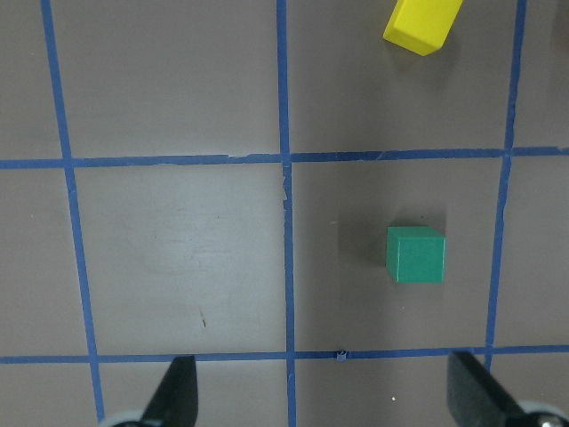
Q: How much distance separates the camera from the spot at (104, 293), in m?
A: 0.484 m
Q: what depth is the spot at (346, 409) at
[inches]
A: 20.3 in
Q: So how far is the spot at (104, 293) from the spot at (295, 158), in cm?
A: 27.3 cm
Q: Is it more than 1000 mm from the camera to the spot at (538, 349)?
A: nope
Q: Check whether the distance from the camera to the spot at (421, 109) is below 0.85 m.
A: yep
